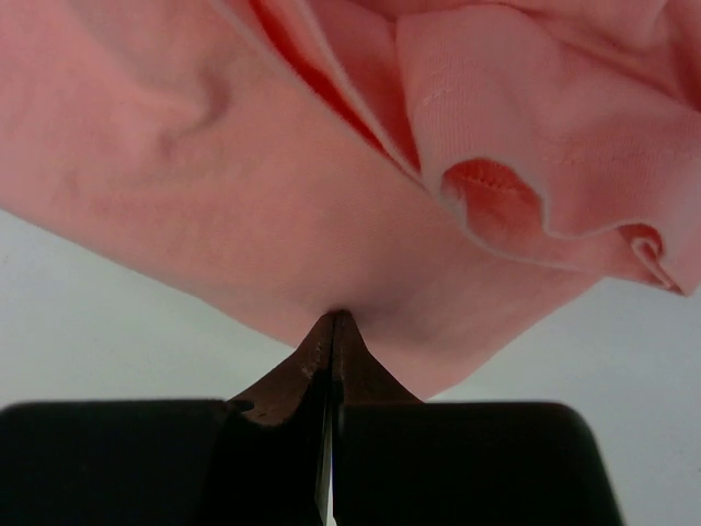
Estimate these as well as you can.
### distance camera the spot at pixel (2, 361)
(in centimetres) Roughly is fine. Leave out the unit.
26

